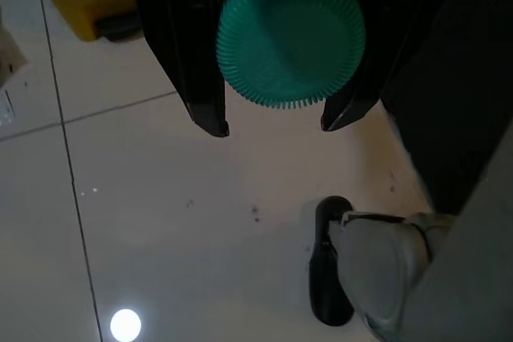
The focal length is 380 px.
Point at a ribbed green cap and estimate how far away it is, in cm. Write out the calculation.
Location: (290, 27)
Edge pixels: (218, 22), (364, 22)
Size in pixels = 364 - 218 = 146 px
Real size: about 2.6 cm
Distance = focal length * real size / size in pixels = 380 * 2.6 / 146 = 6.8 cm
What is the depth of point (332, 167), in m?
0.65
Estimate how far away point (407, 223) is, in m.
0.29
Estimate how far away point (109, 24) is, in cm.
66.5
